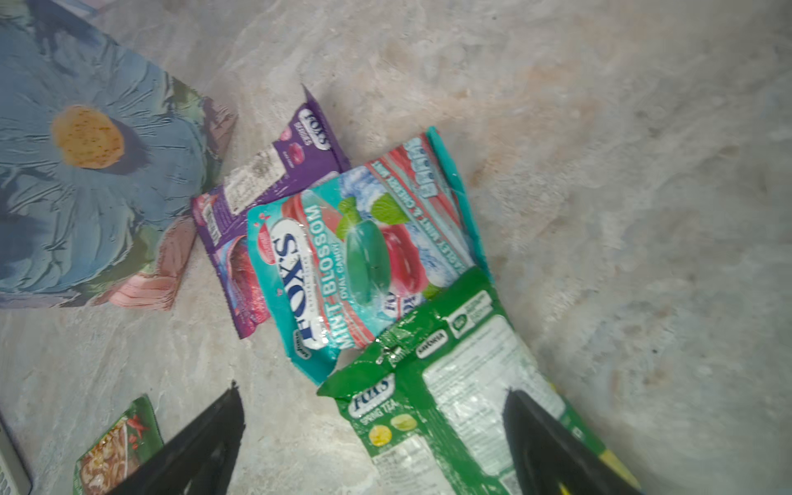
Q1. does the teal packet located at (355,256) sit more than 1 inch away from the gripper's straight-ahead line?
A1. No.

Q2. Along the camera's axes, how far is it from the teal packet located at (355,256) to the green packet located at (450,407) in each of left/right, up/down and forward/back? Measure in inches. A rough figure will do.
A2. 2 inches right, then 3 inches down, then 1 inch back.

